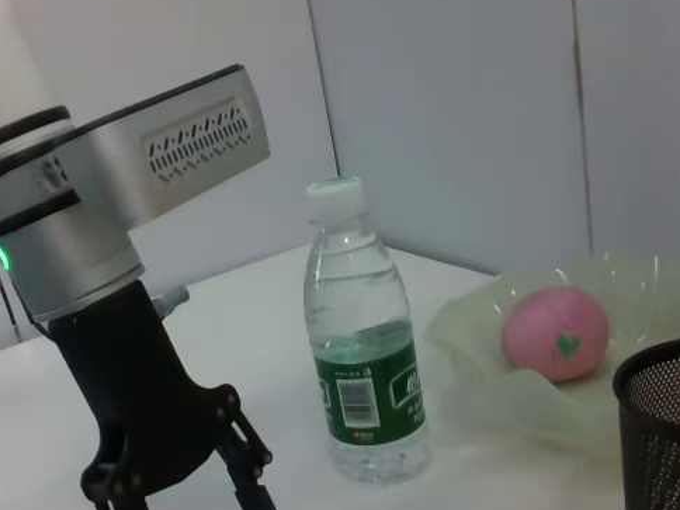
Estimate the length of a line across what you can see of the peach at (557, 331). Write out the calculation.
True size: about 6.3 cm
Edges: (512, 313), (605, 352)
Size in pixels = sqrt((605 - 512)^2 + (352 - 313)^2) = 101 px
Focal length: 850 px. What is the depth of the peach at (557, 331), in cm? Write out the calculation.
Distance from the camera = focal length * true size / size in pixels = 850 * 6.3 / 101 = 53.0 cm
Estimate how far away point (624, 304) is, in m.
0.60
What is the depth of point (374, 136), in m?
0.92
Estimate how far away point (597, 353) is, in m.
0.56
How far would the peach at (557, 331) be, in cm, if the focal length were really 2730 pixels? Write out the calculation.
Distance from the camera = focal length * true size / size in pixels = 2730 * 6.3 / 101 = 170.3 cm
